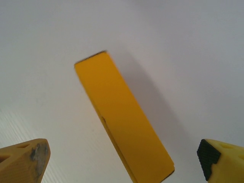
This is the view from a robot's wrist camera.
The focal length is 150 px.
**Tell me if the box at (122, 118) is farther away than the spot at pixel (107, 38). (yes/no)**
no

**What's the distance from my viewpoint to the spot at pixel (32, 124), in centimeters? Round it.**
24 centimeters, roughly.

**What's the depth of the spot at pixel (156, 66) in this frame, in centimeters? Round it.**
Close to 29 centimeters.

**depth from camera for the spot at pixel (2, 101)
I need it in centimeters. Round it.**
24 centimeters.

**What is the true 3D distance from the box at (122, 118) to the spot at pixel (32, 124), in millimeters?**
Around 173 millimeters.

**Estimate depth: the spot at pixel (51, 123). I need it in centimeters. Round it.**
24 centimeters from the camera.

